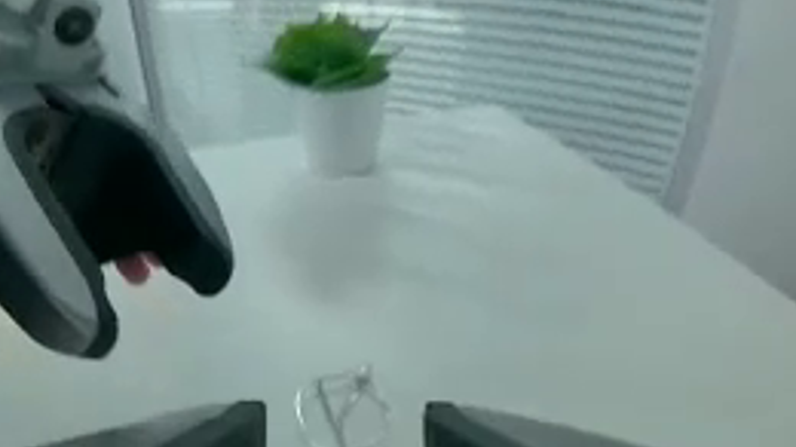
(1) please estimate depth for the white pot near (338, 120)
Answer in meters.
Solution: That's 0.449 meters.
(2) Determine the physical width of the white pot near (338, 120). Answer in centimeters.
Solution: Something like 7.8 centimeters.
